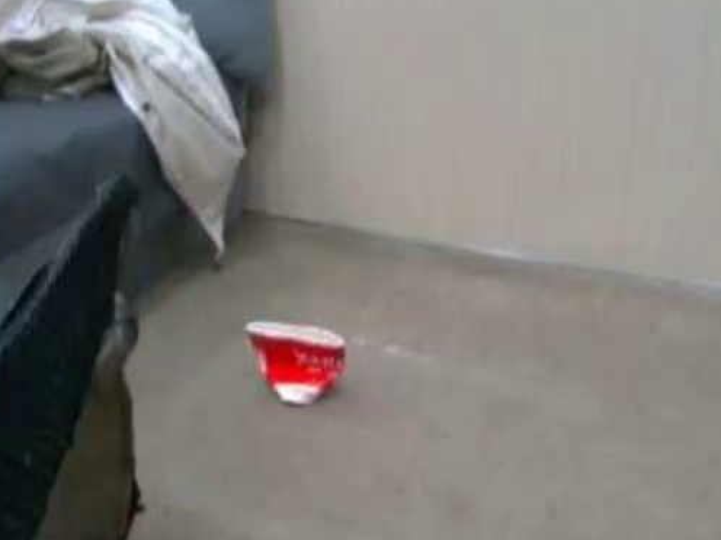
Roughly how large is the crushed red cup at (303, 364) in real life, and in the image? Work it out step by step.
Actual size ≈ 13.3 cm
Edges: (258, 364), (345, 364)
Size in the image = 345 - 258 = 87 px
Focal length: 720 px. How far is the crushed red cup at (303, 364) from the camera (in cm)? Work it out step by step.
Depth = focal length * actual size / size in the image = 720 * 13.3 / 87 = 110.1 cm
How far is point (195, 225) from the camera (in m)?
1.488
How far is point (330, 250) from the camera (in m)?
1.560
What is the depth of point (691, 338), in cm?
124.3
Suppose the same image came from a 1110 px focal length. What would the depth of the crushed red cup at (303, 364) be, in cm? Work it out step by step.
Depth = focal length * actual size / size in the image = 1110 * 13.3 / 87 = 169.7 cm
